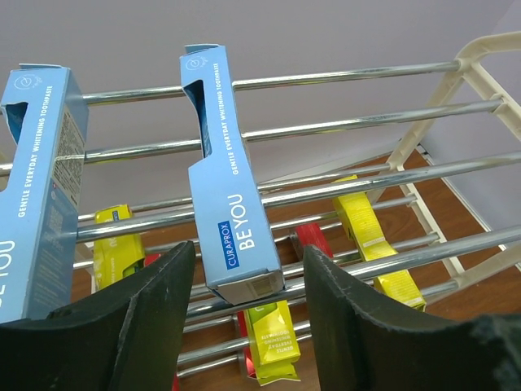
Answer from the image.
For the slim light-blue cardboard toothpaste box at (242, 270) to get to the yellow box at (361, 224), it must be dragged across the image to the right.
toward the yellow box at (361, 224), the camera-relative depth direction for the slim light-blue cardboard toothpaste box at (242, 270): farther
